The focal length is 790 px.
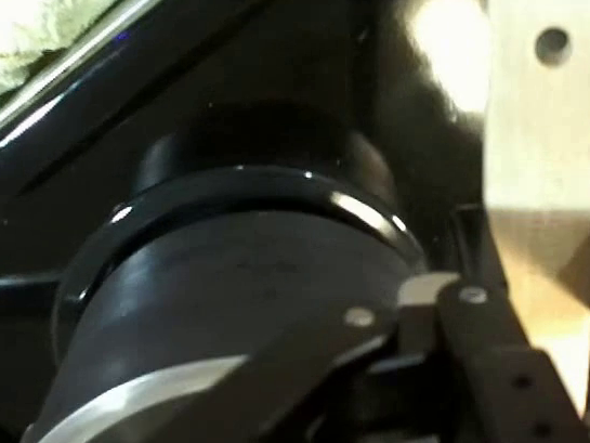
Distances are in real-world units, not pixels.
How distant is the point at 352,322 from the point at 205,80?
0.24 metres

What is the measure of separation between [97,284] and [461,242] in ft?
0.86

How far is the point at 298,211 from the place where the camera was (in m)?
0.35

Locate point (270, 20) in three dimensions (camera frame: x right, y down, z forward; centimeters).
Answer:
(-1.0, -8.5, 33.5)

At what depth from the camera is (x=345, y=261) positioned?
1.017 feet

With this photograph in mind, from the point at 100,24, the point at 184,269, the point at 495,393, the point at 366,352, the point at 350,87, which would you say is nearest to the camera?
the point at 495,393

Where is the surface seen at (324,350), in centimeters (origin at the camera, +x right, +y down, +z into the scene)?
(0.4, 1.8, 11.3)

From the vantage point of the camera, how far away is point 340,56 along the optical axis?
344mm

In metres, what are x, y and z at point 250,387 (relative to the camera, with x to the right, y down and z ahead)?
(-0.005, 0.021, 0.106)

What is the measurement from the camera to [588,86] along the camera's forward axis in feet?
0.49

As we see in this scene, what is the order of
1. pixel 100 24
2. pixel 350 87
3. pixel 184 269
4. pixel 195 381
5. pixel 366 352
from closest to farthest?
pixel 366 352, pixel 195 381, pixel 184 269, pixel 350 87, pixel 100 24

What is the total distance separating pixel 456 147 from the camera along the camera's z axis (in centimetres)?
36.5

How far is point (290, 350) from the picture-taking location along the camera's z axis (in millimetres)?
113

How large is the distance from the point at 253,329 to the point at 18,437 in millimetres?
225

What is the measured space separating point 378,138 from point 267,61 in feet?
0.20

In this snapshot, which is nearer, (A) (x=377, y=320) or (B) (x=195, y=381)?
(A) (x=377, y=320)

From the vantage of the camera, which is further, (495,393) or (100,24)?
(100,24)

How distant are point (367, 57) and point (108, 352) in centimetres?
16.2

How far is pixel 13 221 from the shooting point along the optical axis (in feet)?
1.23

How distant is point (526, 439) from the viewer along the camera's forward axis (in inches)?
3.34

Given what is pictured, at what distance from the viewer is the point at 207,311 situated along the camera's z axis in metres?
0.28

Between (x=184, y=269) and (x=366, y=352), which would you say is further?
(x=184, y=269)

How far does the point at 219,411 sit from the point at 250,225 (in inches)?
9.02
